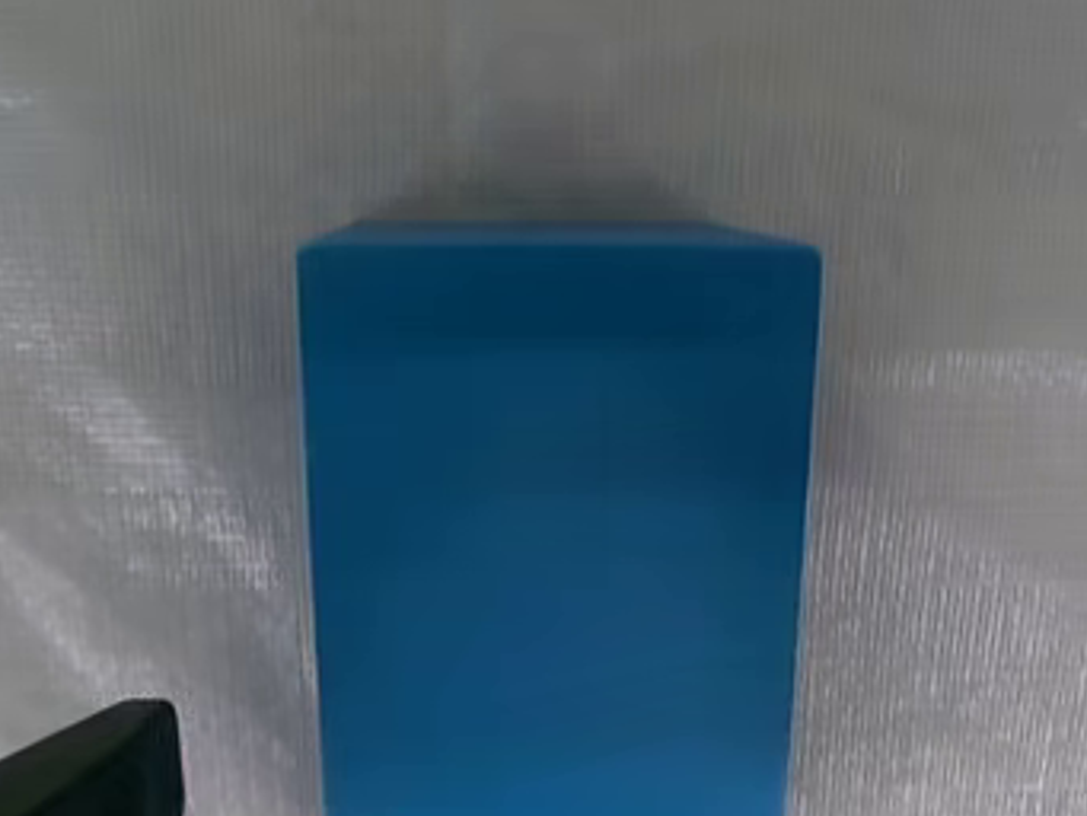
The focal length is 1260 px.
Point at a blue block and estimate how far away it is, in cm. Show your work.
Location: (559, 419)
Endpoints: (320, 675), (792, 675)
Span in the image = 792 − 320 = 472 px
True span ≈ 3.8 cm
Distance from the camera = focal length × true span / span in the image = 1260 × 3.8 / 472 = 10.1 cm
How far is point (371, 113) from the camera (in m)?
0.12
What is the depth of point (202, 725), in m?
0.14
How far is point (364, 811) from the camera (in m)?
0.10
